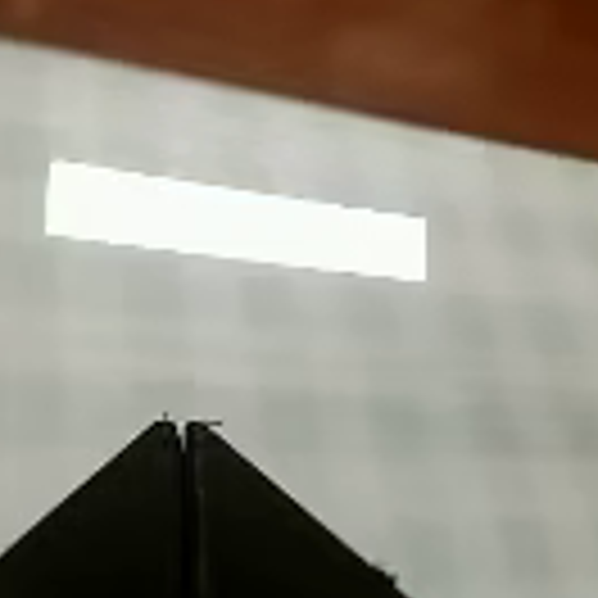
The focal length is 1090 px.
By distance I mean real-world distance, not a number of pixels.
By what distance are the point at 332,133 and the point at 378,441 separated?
22.8 cm

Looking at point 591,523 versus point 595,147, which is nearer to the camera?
point 591,523

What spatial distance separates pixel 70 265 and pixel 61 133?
89 millimetres

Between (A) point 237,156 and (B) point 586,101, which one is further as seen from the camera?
(B) point 586,101

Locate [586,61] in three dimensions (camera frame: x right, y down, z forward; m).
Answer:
(0.214, -0.178, 0.837)

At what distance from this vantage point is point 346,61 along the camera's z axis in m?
0.768

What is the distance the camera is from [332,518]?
2.022 feet

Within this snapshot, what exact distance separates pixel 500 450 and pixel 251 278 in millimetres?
195

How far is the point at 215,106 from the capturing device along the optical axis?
2.353 ft

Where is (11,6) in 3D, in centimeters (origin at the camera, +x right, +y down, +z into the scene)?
(-17.7, -18.0, 65.7)

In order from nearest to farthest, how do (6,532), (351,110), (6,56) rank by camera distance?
(6,532)
(6,56)
(351,110)

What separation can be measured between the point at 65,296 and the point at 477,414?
0.280m

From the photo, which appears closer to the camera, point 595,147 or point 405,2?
point 405,2

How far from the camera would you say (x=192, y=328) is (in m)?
0.626

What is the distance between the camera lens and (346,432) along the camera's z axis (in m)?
0.650

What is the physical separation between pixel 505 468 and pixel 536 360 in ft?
0.312

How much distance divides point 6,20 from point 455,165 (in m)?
0.343

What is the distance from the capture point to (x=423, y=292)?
29.02 inches

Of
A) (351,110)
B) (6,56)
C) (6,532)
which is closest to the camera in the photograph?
(6,532)

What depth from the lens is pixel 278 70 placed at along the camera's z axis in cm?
75.4

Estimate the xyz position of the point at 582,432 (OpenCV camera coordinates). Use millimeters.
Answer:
(189, 90, 752)

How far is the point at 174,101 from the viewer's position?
27.55 inches

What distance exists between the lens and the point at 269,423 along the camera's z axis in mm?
623
